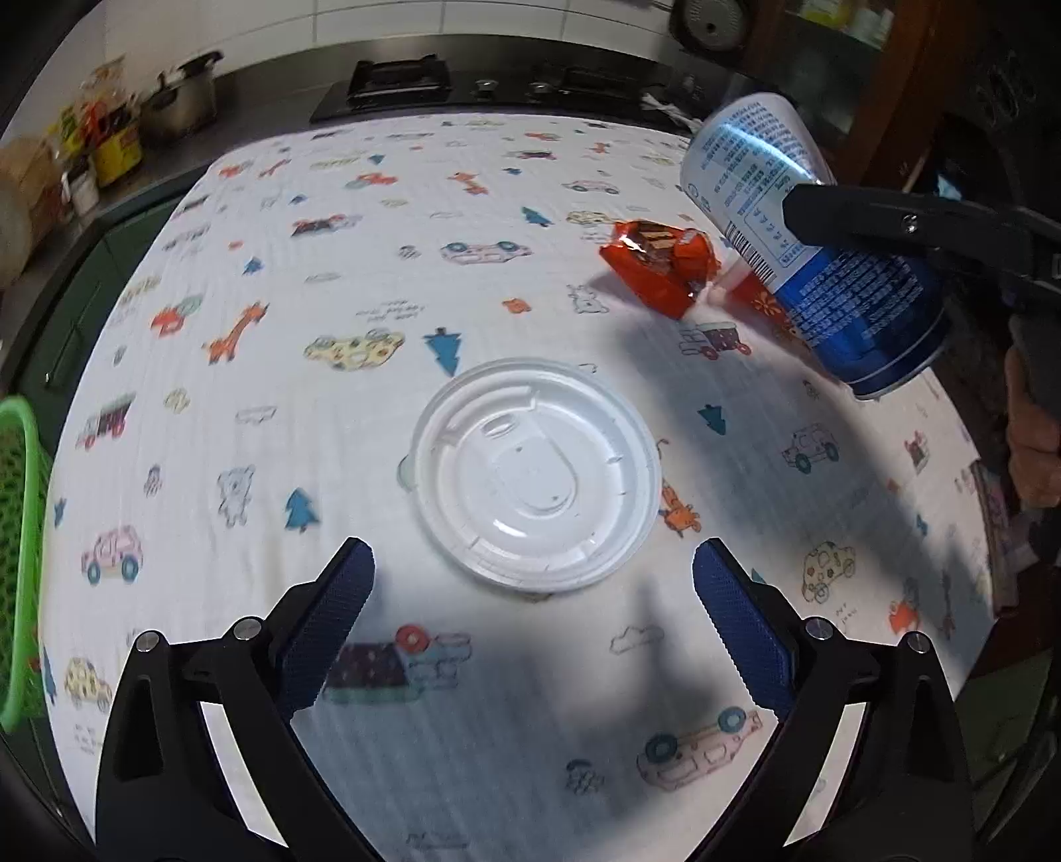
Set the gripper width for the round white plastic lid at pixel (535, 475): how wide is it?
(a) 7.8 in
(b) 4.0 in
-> (b)
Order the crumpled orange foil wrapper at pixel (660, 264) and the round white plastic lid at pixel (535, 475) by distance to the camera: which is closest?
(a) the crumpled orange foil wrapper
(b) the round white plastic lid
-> (b)
